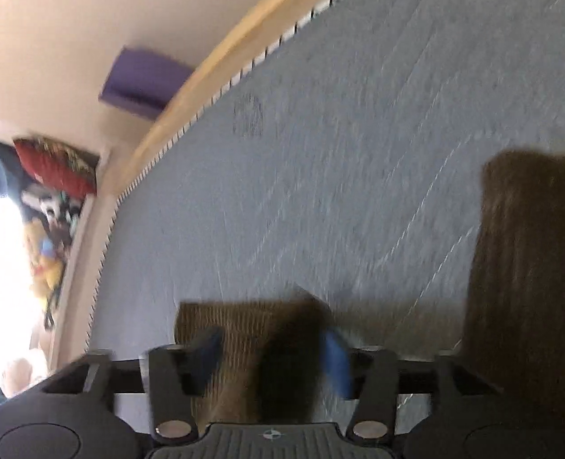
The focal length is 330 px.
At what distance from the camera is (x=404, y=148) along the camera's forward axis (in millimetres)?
173

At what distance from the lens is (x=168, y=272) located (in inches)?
17.17

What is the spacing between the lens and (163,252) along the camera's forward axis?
19.14 inches

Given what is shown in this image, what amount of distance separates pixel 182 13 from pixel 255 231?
0.77 m

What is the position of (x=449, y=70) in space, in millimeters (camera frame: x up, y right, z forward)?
(92, 94, 157)

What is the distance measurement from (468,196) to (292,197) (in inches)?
5.40

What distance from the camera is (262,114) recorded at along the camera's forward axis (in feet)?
1.10

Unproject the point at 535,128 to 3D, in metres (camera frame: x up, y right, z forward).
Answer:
(0.047, 0.110, 0.110)

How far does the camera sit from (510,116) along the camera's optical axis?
0.12m

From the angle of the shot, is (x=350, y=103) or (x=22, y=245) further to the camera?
(x=22, y=245)

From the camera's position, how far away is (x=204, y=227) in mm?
371

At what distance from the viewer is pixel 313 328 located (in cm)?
15.8

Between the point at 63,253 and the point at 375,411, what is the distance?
1.34 metres

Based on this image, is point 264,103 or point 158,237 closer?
point 264,103

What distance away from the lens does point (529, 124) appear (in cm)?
11.3

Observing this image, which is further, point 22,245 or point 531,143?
point 22,245

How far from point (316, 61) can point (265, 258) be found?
186mm

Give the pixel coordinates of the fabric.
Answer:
(258, 348)
